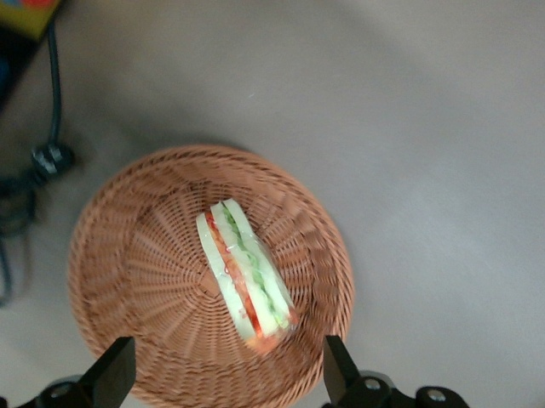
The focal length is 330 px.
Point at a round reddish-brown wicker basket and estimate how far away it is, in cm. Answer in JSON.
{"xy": [128, 254], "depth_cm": 35.8}
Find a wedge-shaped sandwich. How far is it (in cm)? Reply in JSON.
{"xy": [246, 273], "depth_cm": 29.2}
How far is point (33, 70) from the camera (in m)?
0.362
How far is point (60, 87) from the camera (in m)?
0.363
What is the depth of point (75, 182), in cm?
37.5
